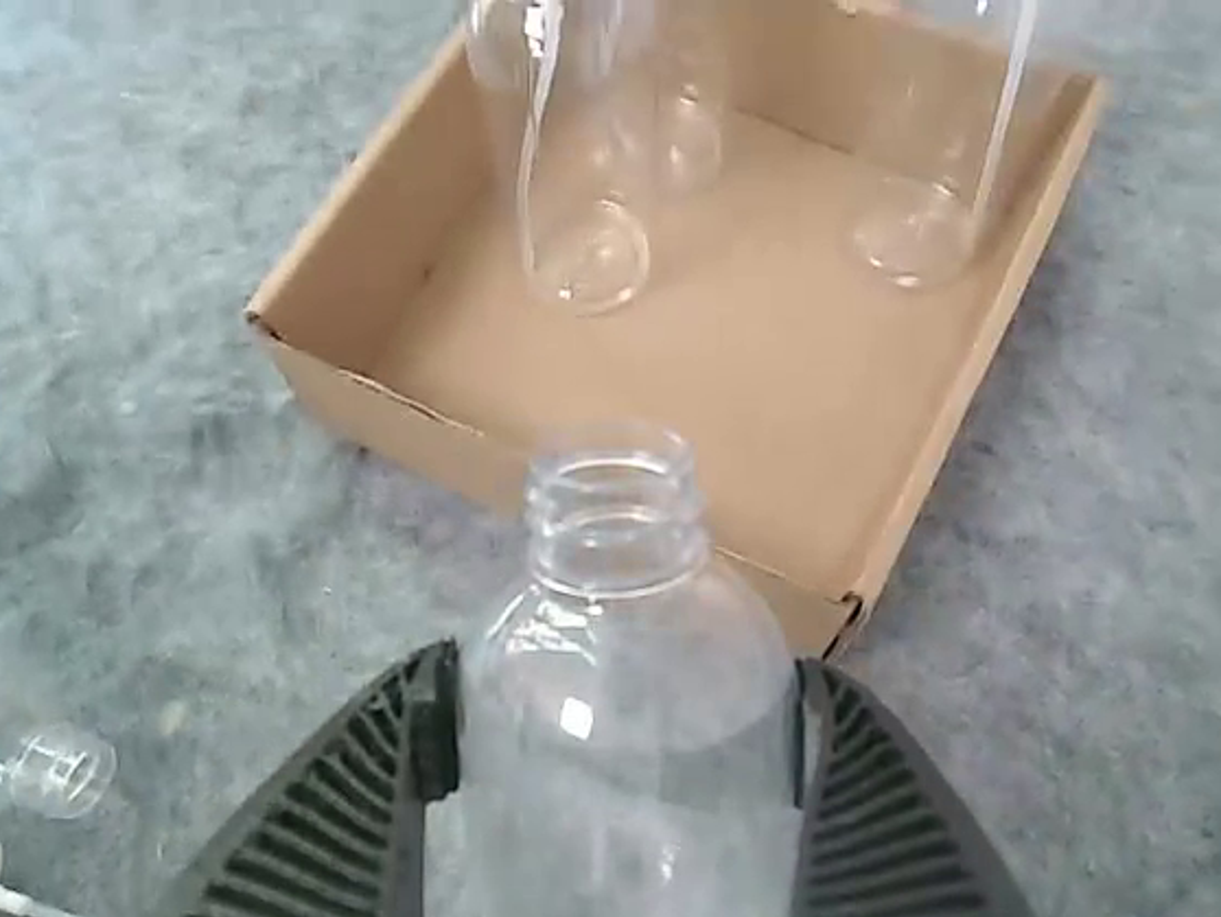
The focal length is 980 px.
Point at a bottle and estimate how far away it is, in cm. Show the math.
Pixel: (633, 821)
Opposite edges: (462, 737), (788, 737)
Size in the image = 788 - 462 = 326 px
Physical size ~ 4.3 cm
Distance = focal length * physical size / size in the image = 980 * 4.3 / 326 = 12.9 cm
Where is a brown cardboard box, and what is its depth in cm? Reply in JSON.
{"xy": [817, 384], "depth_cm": 27.8}
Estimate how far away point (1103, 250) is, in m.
0.296
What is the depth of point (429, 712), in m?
0.121
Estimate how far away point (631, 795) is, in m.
0.129
